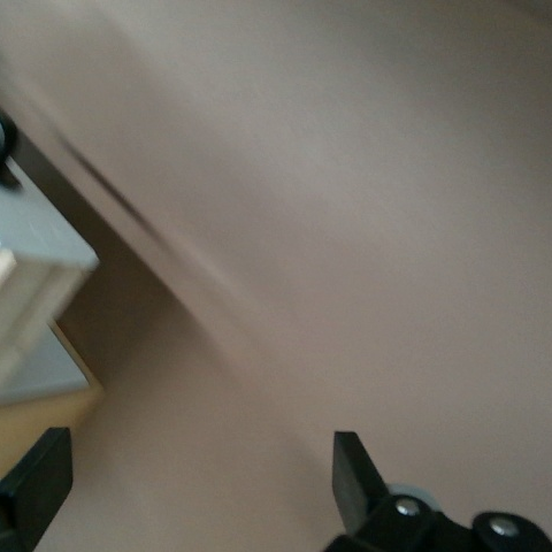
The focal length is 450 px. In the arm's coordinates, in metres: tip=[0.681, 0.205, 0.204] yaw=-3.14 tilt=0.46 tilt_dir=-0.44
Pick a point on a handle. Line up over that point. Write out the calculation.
Handle: pixel (6, 140)
Spot straight below the gripper: (324, 370)
Gap right in the picture ≈ -0.191 m
Gap up in the picture ≈ 0.169 m
Picture right, in the arm's axes = (cos(yaw), sin(yaw)) = (cos(-3.14), sin(-3.14)) = (-1.000, -0.002)
Picture up, in the arm's axes = (-sin(yaw), cos(yaw)) = (0.002, -1.000)
Move = gap right × picture right + gap up × picture up = -0.191 × (-1.000, -0.002) + 0.169 × (0.002, -1.000) = (0.191, -0.169) m
New position = tip + move = (0.681, 0.205) + (0.191, -0.169) = (0.872, 0.036) m
Distance to move = √(0.191² + (-0.169)²) = 0.255 m
Lined up before moving (within 0.02 m)? 0.255 ≥ 0.02, so no
